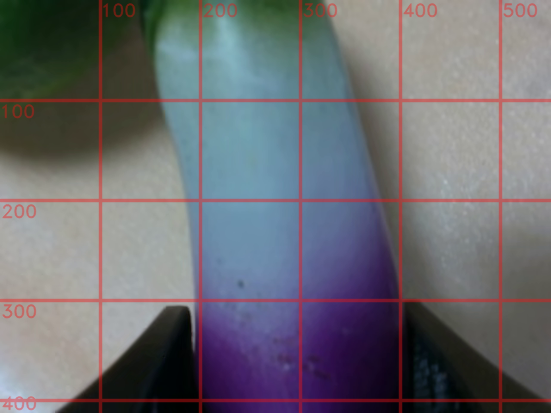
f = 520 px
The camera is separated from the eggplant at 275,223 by 0.09 metres.
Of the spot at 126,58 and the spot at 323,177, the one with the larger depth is the spot at 126,58.
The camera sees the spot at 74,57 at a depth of 0.11 metres.
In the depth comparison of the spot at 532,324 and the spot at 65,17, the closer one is the spot at 65,17.
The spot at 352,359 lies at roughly 0.09 metres from the camera.
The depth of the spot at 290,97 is 0.09 metres.
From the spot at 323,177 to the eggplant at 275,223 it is 0.01 metres.
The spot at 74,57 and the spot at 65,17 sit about 0.01 metres from each other.
